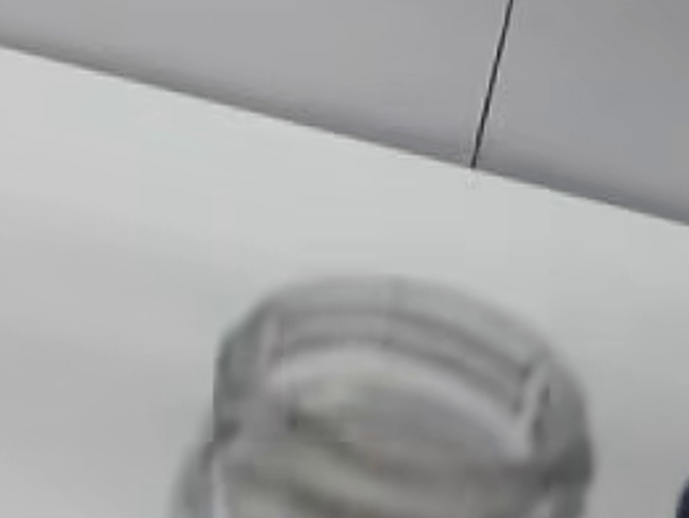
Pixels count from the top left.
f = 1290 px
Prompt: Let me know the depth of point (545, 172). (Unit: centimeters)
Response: 69.9

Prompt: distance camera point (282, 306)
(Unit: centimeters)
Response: 52.8

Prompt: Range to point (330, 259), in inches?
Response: 22.7

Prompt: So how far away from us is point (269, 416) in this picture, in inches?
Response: 18.0

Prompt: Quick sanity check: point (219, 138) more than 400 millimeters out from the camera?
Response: Yep.

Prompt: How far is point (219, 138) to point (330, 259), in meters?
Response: 0.135

